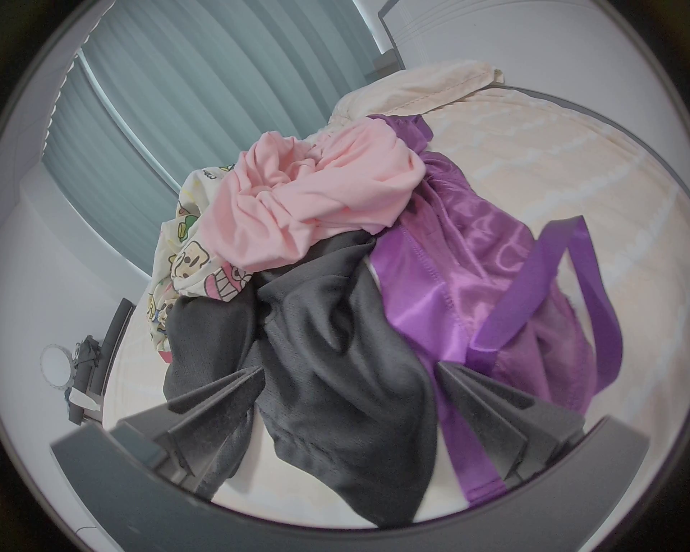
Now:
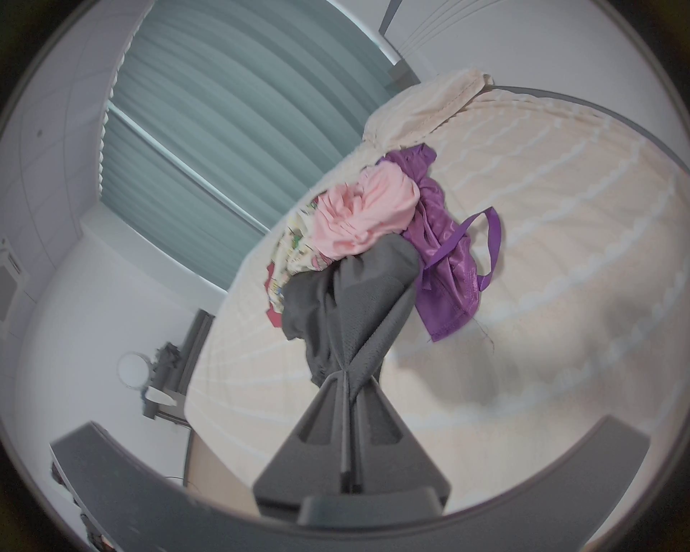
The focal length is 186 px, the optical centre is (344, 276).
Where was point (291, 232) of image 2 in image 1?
[182, 209]
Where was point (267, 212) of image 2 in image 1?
hidden
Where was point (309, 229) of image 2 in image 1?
[210, 206]
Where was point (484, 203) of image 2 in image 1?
[541, 207]
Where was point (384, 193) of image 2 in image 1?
[360, 157]
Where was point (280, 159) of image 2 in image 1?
[232, 132]
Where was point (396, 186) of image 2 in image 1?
[383, 148]
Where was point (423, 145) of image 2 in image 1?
[418, 117]
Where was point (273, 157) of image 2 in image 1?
[224, 128]
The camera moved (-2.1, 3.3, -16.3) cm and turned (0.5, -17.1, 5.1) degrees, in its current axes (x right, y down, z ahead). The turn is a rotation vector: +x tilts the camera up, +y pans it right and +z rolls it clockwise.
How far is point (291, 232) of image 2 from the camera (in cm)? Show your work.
Match in image 1: (182, 209)
Lens distortion: too large to triangulate
Depth by eye ≈ 36.4 cm
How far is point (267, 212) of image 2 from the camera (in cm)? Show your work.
Match in image 1: hidden, so can't triangulate
Depth by eye ≈ 172.8 cm
